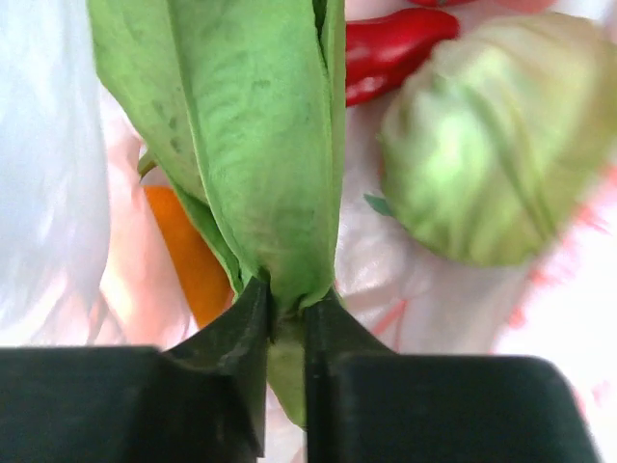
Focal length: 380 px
Between the spot at pixel (274, 63) and the spot at pixel (106, 328), which is at greater depth? -> It's the spot at pixel (106, 328).
Compared with the spot at pixel (322, 100), is the spot at pixel (143, 417) closer to the camera? Return a boolean. -> true
how far is it the spot at pixel (11, 203) to the spot at pixel (143, 417) -> Approximately 22.8 centimetres.
What's nearer the camera in this picture, the spot at pixel (250, 264) or the spot at pixel (211, 344)? -> Should be the spot at pixel (211, 344).
The spot at pixel (250, 264) to the spot at pixel (274, 63), how far? -> 6.1 centimetres or so.
